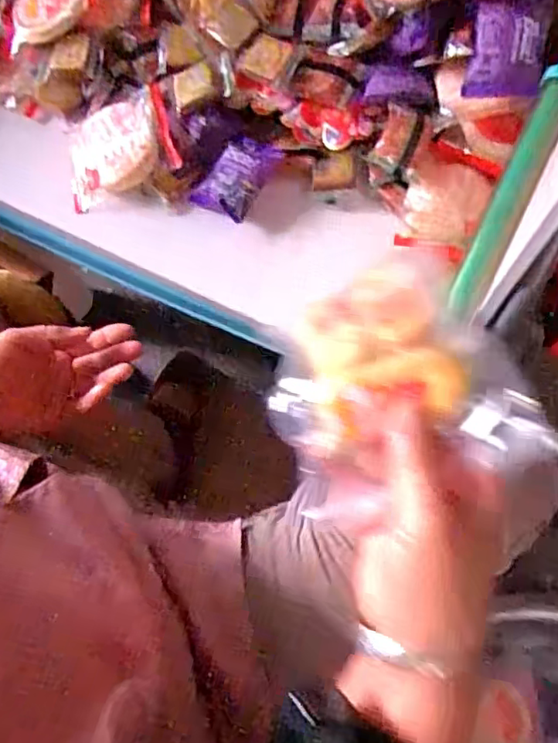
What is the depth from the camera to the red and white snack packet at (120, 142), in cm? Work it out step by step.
Opposite edges: (147, 87), (77, 213)
Physical span parallel to the image plane ≈ 13.8 cm
Apparent span = √((147 - 77)² + (213 - 87)²) = 144 px
Focal length ≈ 600 px
Depth = focal length × physical span / apparent span = 600 × 13.8 / 144 = 57.5 cm
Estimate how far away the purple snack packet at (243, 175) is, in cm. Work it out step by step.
Opposite edges: (257, 141), (210, 211)
Physical span parallel to the image plane ≈ 7.9 cm
Apparent span = √((257 - 210)² + (211 - 141)²) = 84 px
Depth = focal length × physical span / apparent span = 600 × 7.9 / 84 = 56.4 cm
